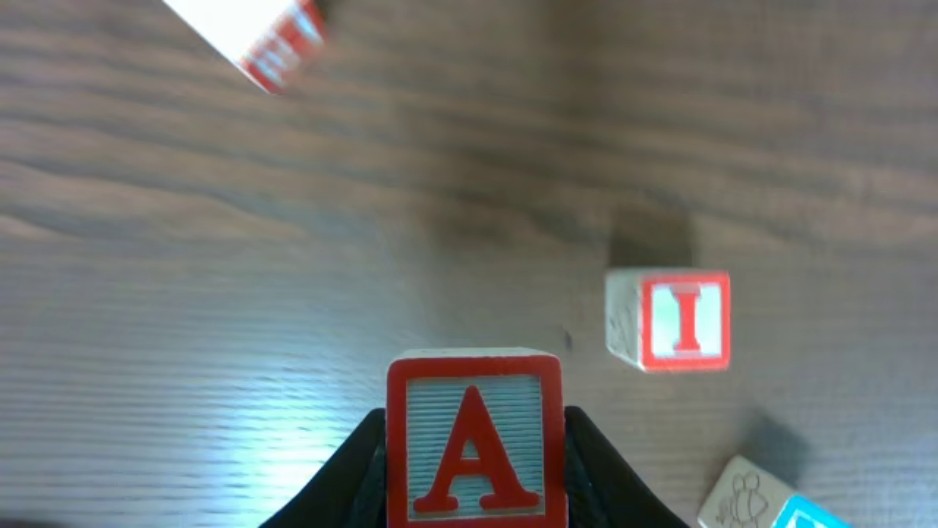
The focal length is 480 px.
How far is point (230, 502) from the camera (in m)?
0.168
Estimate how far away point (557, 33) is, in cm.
17.3
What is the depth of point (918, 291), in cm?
18.7
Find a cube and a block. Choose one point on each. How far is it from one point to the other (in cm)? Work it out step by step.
Cube: pixel (266, 34), depth ≈ 13.7 cm
Block: pixel (474, 396), depth ≈ 7.8 cm
Difference across the image ≈ 10.7 cm
Depth difference = 13.7 − 7.8 = 5.9 cm
Straight-line distance = √(difference across the image² + depth difference²) = √(10.7² + 5.9²) = 12.2 cm
